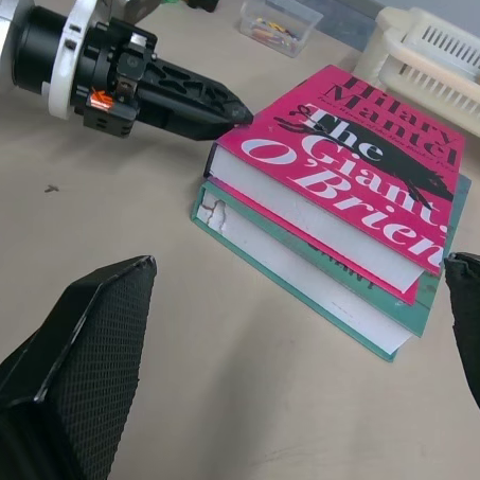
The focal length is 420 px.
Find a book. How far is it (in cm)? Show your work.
Position in the image: (353, 170)
Edge pixels: (258, 114), (446, 225)
Size in pixels = sqrt((446 - 258)^2 + (225 - 114)^2) = 218 px
Actual size: about 15.2 cm
Distance = focal length * actual size / size in pixels = 420 * 15.2 / 218 = 29.3 cm
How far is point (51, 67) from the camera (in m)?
0.229
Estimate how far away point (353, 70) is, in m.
0.575
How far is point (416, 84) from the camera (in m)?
0.441
